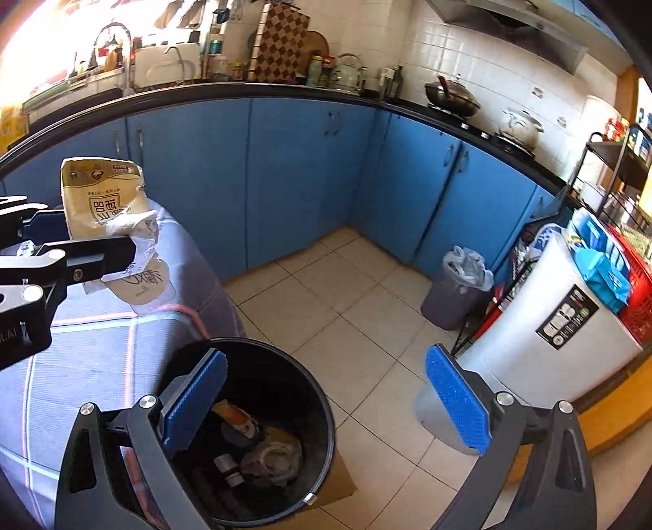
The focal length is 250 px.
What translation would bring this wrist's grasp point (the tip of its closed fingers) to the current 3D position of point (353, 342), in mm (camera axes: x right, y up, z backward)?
(107, -218, -814)

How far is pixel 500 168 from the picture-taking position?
31.20 inches

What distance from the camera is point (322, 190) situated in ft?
3.644

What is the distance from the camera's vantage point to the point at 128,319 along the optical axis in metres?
0.190

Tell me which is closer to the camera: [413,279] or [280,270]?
[280,270]

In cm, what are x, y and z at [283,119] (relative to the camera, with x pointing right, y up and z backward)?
(-14.1, 52.8, -71.4)

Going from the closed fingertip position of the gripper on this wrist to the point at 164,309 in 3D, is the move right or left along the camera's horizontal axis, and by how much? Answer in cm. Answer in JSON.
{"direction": "left", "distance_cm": 15.9}

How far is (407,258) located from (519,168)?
0.760 metres

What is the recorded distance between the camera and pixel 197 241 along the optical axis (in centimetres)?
76.5

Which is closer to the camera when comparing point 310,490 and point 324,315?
point 310,490

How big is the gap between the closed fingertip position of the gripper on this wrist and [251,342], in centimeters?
18.1

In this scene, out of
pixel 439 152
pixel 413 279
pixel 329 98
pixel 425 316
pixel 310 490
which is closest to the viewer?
pixel 310 490

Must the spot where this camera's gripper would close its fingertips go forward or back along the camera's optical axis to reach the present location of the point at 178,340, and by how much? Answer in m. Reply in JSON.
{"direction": "forward", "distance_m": 0.071}

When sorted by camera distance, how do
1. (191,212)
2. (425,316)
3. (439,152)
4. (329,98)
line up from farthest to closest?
(425,316), (439,152), (329,98), (191,212)

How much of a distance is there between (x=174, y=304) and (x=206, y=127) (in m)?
0.581

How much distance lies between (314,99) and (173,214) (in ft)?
2.063

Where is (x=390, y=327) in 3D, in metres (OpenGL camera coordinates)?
(0.273, -0.218, -1.029)

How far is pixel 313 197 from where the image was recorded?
3.595 feet

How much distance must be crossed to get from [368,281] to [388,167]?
58.6 cm

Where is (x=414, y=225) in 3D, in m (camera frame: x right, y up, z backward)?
(0.447, 0.257, -1.191)

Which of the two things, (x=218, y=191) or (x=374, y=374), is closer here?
(x=218, y=191)

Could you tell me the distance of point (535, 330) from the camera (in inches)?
14.55

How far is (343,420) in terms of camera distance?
2.331 ft

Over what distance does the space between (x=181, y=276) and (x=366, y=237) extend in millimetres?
1334

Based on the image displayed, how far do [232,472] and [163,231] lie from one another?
1.331 ft

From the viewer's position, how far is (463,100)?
88.6 centimetres

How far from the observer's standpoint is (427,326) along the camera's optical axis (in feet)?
3.512
